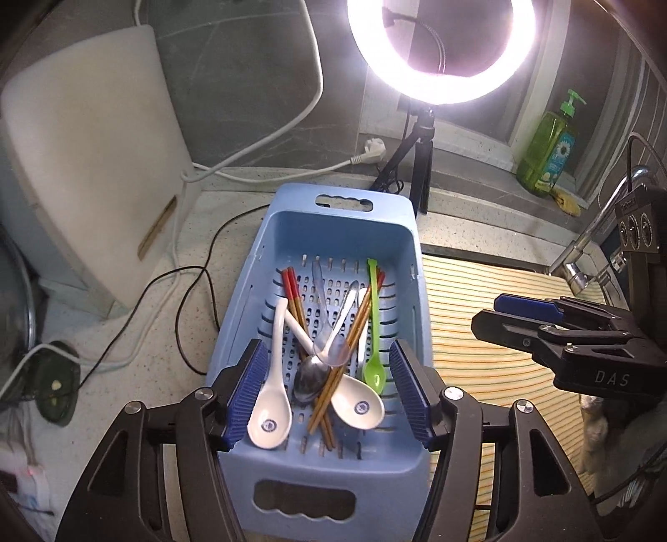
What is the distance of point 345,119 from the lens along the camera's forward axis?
347 millimetres

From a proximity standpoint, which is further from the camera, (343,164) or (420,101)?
(343,164)

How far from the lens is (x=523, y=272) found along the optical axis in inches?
13.21

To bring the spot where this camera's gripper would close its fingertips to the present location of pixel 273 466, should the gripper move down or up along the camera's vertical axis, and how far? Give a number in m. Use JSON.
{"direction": "down", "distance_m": 0.098}

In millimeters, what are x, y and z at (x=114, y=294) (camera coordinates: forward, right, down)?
(244, -275, 22)

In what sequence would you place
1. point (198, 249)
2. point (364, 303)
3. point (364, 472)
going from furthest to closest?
1. point (198, 249)
2. point (364, 303)
3. point (364, 472)

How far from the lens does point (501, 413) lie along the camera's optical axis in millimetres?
63

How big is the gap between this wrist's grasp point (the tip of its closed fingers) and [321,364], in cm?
13.1

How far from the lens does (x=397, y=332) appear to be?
0.900 ft

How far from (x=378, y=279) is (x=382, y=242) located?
48mm

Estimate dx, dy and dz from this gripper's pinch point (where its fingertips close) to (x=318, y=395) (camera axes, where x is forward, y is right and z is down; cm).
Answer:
(10.4, -0.9, 8.2)

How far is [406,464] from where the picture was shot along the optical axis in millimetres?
144

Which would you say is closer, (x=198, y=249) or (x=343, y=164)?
(x=198, y=249)

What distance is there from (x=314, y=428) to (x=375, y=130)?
0.518m

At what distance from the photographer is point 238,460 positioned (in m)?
0.140

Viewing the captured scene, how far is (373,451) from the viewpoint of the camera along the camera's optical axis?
0.665 feet

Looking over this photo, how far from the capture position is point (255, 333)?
0.860ft

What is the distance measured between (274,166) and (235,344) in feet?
1.091

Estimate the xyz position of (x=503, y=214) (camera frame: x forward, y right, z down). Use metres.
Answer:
(0.440, 0.374, -0.132)

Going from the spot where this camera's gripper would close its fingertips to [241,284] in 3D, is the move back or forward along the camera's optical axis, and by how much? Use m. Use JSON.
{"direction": "forward", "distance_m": 0.099}

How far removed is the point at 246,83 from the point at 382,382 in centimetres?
44.7

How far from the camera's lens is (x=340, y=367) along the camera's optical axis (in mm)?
248

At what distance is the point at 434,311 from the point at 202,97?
46.6cm

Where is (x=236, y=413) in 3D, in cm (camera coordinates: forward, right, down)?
(7.0, -3.0, 4.4)

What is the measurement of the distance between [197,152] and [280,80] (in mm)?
202

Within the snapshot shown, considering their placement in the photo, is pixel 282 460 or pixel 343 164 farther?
pixel 343 164

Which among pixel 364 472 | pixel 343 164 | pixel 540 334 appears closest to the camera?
pixel 540 334
